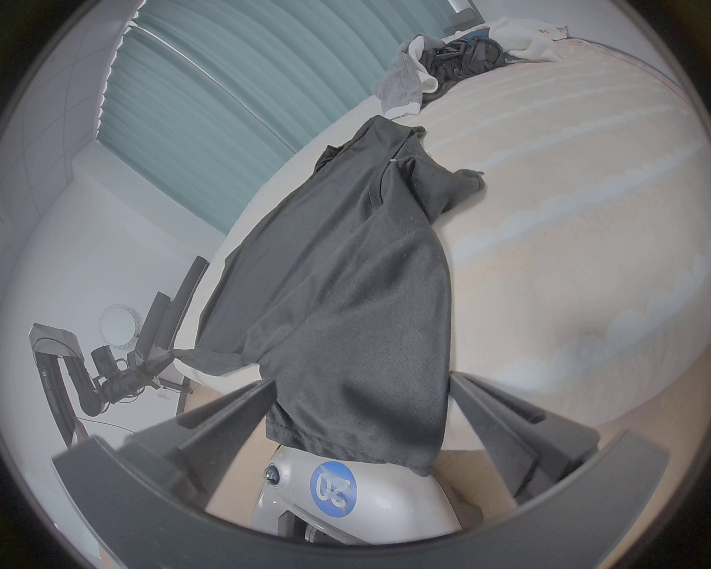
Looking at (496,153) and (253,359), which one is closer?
(496,153)

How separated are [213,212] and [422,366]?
9.477ft

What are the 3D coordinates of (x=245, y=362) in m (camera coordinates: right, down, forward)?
(-0.139, 0.099, 0.214)

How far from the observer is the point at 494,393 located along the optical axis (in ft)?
0.207

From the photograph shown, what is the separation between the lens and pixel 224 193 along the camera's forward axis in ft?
6.080

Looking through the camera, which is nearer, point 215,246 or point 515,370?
point 515,370

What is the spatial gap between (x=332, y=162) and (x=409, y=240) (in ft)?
1.040

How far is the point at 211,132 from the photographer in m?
1.248

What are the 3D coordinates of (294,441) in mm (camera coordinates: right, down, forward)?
(-48, 125, 123)

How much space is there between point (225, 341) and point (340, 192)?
306 mm

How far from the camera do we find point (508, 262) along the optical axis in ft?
0.282

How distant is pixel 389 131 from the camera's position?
0.252 meters

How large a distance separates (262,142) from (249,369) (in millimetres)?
1983

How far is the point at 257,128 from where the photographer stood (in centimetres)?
129.0

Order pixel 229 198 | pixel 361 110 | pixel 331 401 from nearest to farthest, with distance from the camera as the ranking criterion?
pixel 331 401, pixel 361 110, pixel 229 198

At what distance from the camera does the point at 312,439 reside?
0.114 m

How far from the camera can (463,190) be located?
0.119 m

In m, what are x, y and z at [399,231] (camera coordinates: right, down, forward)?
(0.032, -0.038, 0.133)

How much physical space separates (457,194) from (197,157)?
251.4 cm

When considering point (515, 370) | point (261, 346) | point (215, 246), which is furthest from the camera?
point (215, 246)

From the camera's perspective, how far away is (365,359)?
0.358 ft

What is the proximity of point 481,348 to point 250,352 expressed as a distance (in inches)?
9.25
